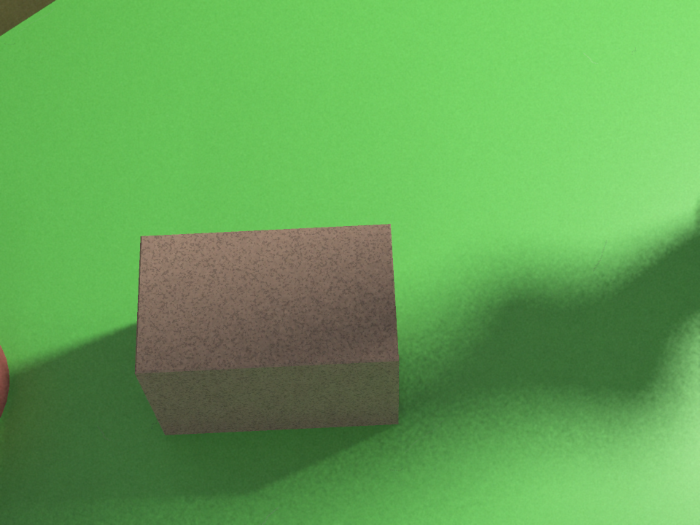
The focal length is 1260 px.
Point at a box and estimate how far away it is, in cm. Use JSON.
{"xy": [268, 329], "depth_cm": 56.7}
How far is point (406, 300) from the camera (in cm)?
66.5
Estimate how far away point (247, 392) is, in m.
0.586
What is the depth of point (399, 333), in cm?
65.7
